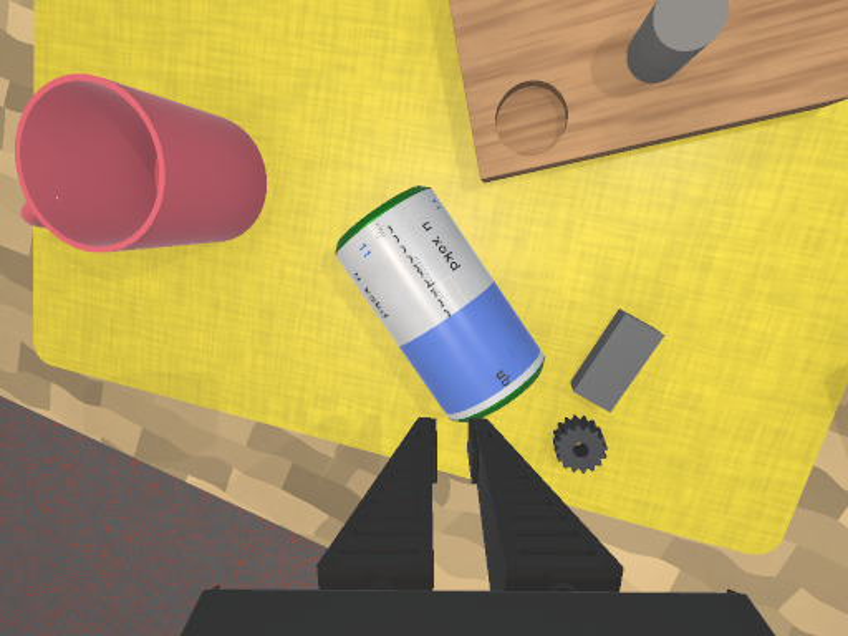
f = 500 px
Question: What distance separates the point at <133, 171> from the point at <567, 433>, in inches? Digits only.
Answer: 12

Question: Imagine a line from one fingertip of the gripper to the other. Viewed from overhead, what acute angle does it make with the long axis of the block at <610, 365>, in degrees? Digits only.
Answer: 62

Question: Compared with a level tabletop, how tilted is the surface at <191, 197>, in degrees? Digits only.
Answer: 90

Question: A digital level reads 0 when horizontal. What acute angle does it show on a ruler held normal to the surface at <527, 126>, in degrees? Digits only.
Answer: 90

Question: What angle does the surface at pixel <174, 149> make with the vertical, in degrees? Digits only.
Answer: 0

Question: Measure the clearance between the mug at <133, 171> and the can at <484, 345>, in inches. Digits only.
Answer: 3

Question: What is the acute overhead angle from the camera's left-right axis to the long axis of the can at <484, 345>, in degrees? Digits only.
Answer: 55

